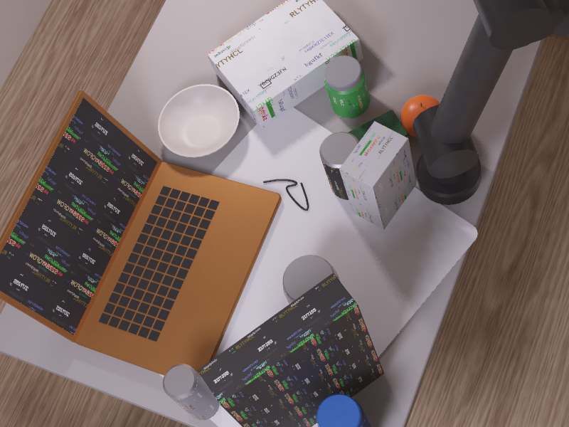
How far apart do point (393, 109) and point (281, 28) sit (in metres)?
0.252

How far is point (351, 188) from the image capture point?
152.7 cm

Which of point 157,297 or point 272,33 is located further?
point 272,33

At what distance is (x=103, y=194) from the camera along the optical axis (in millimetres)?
1630

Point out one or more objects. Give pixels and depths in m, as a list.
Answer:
- bowl (198,120): 1.763 m
- can (190,391): 1.404 m

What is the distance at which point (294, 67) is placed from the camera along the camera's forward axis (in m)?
1.699

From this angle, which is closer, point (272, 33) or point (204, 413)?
point (204, 413)

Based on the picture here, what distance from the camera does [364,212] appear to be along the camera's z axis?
158.4 cm

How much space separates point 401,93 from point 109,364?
68.1 centimetres

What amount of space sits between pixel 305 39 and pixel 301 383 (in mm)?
672

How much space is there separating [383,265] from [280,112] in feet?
1.140

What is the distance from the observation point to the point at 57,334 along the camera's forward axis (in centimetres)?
163.8

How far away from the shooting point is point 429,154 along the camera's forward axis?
1.478 meters

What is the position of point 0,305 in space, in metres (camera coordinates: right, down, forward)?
(-0.739, 0.239, 2.529)

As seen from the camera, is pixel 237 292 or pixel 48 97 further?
pixel 48 97

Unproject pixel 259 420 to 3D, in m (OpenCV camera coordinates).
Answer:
(-0.033, 0.282, 1.328)

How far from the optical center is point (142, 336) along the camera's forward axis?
1589mm

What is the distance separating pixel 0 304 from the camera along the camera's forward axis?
8.303 feet
